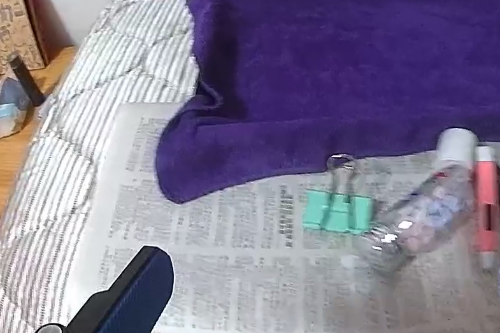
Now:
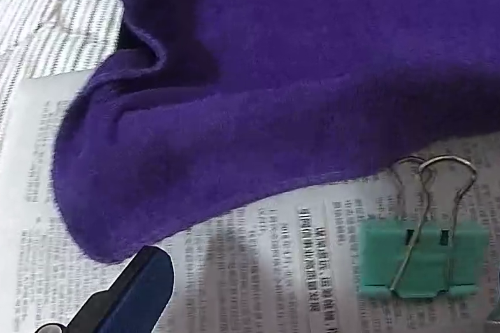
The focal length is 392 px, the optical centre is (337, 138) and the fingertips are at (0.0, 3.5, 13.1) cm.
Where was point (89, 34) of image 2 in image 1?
[167, 81]
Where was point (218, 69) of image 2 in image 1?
[247, 110]
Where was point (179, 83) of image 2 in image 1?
[226, 116]
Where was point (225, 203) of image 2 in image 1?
[243, 178]
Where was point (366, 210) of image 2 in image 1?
[314, 188]
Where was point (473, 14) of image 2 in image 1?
[402, 89]
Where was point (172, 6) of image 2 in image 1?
[222, 71]
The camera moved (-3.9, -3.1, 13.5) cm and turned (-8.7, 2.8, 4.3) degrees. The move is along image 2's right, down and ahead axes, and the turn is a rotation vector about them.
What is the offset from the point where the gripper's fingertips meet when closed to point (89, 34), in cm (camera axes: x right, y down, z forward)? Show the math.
In image 1: (167, 81)
Lens distortion: too large to triangulate
Depth by eye ≈ 18.4 cm
Right of the camera ≈ -14.1 cm
Down from the camera ≈ -5.9 cm
From the fingertips = (right, down, depth) − fingertips = (-14.1, -5.9, 18.4) − (0.0, 3.5, 13.1) = (-14.1, -9.4, 5.3) cm
Is that point where the fingertips would close? no
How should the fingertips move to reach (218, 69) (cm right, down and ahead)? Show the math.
In image 1: (247, 110)
Lens distortion: too large to triangulate
Depth by eye ≈ 16.5 cm
Right of the camera ≈ -5.2 cm
Down from the camera ≈ -3.0 cm
From the fingertips = (right, down, depth) − fingertips = (-5.2, -3.0, 16.5) − (0.0, 3.5, 13.1) = (-5.2, -6.5, 3.4) cm
Is that point where the fingertips would close? no
